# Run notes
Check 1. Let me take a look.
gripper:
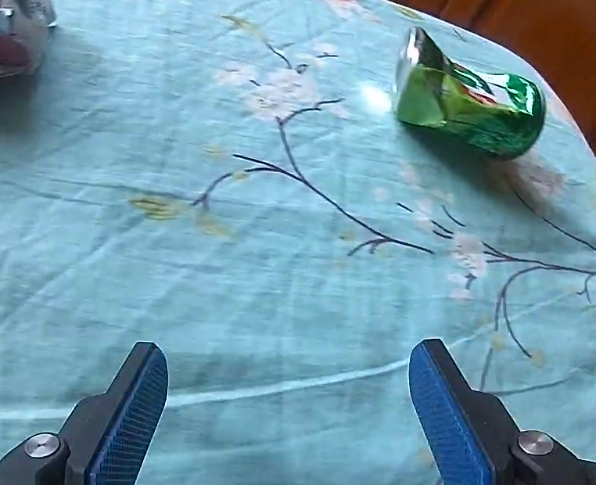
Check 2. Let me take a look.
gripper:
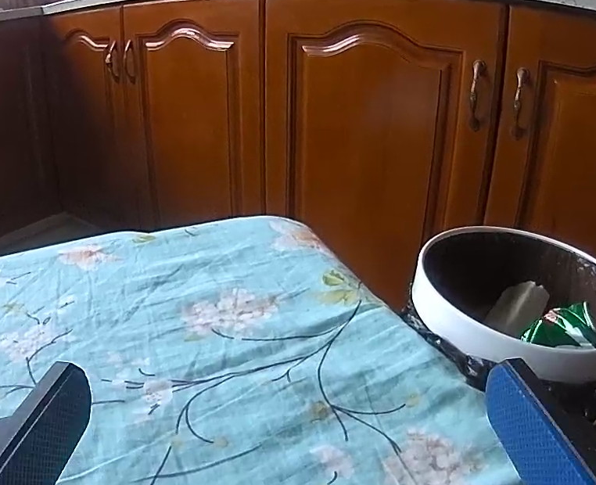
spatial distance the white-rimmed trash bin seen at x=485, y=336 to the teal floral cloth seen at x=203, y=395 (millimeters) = 189
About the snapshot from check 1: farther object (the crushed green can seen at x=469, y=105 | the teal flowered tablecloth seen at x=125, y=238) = crushed green can
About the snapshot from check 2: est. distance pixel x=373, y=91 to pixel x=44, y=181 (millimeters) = 1203
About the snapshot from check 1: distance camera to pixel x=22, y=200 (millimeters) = 150
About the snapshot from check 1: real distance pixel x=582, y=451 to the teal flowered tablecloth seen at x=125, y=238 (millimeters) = 216
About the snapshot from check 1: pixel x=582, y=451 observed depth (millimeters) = 181
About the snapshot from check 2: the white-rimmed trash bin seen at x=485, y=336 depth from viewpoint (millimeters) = 303
